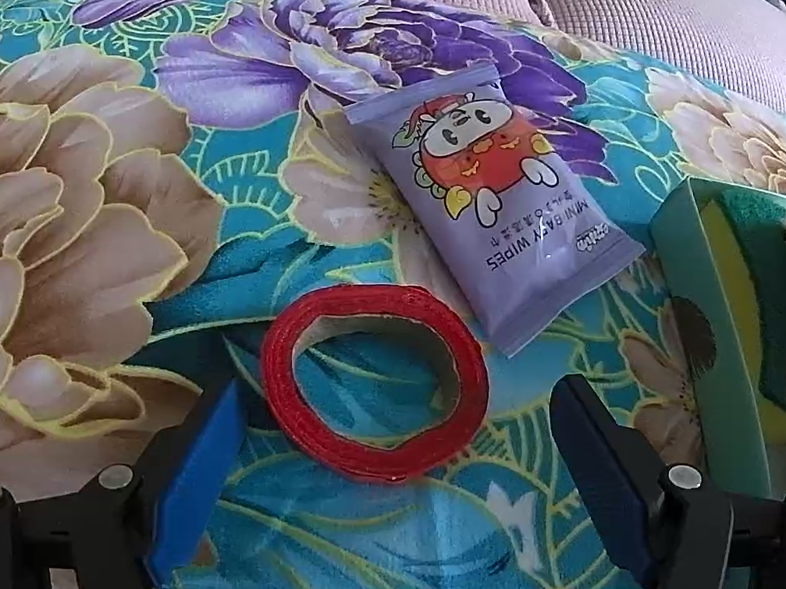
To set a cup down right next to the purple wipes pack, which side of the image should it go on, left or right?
Right
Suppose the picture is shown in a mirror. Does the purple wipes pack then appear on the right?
No
